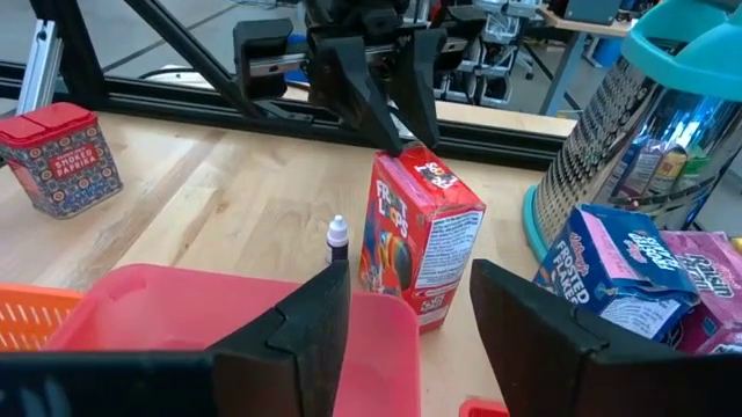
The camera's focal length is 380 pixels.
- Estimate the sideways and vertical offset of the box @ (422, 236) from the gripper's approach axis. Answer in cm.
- 1.7 centimetres right and 3.3 centimetres down
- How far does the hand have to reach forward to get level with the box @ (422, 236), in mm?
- approx. 97 millimetres
